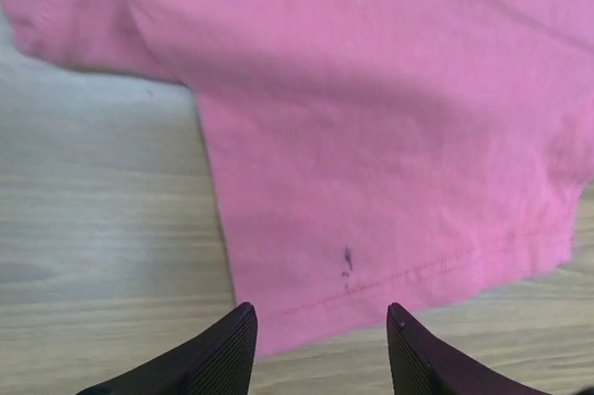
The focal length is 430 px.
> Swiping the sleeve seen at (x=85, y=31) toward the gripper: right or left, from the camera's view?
right
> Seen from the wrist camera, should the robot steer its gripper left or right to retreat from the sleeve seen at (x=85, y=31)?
right
